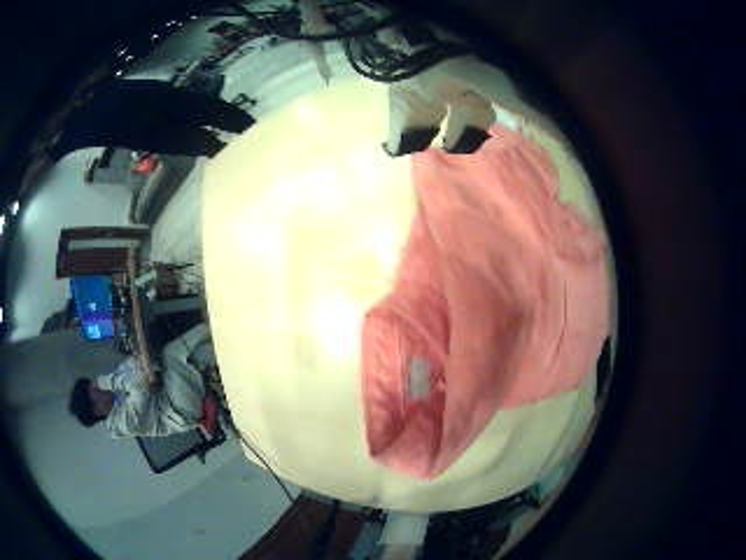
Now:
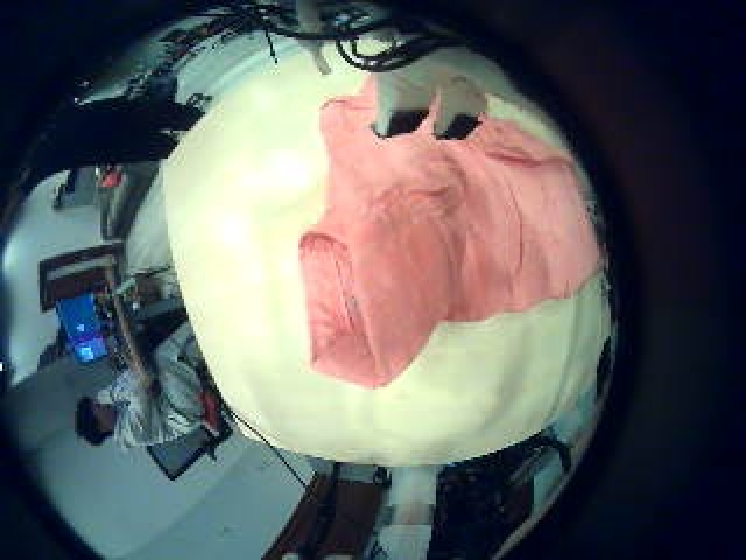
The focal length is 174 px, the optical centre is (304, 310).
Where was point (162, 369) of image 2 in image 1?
[167, 368]
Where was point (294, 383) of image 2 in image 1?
[317, 433]
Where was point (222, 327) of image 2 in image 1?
[248, 362]
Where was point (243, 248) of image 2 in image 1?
[289, 291]
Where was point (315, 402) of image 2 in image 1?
[335, 453]
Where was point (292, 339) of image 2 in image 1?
[327, 396]
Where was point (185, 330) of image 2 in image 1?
[197, 332]
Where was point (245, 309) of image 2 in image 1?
[280, 353]
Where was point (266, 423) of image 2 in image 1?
[279, 460]
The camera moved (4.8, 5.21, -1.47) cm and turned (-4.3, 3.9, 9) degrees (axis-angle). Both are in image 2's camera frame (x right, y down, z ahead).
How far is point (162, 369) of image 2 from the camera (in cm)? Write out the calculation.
In image 1: (167, 368)
Lens distortion: too large to triangulate
Estimated depth ≈ 78.5 cm
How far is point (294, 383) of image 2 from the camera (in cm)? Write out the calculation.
In image 1: (317, 433)
Lens distortion: too large to triangulate
Estimated depth ≈ 26.5 cm
